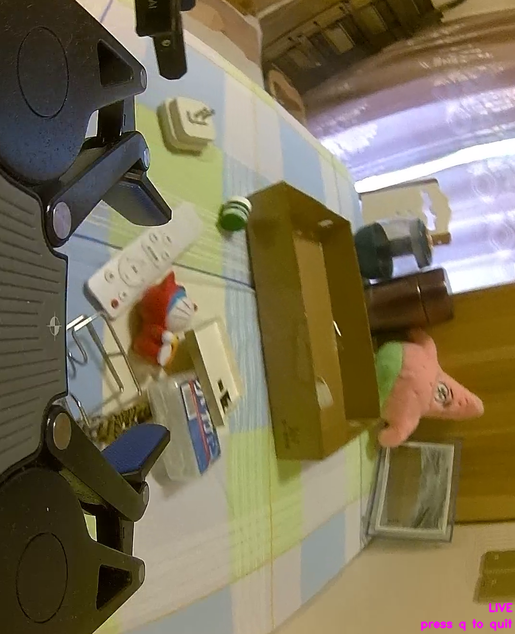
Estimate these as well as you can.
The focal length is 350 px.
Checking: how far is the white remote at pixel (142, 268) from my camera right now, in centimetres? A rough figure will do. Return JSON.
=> {"answer_cm": 29}
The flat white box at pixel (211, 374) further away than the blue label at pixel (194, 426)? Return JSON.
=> {"answer": true}
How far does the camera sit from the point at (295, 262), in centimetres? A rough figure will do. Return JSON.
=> {"answer_cm": 40}
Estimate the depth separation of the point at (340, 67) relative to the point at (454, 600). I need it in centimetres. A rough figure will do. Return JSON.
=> {"answer_cm": 155}
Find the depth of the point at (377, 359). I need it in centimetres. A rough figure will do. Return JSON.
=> {"answer_cm": 66}
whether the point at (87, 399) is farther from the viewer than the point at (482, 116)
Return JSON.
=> {"answer": false}
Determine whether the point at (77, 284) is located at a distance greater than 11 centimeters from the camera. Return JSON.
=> {"answer": true}
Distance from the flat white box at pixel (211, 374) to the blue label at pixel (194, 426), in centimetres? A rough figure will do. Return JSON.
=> {"answer_cm": 7}
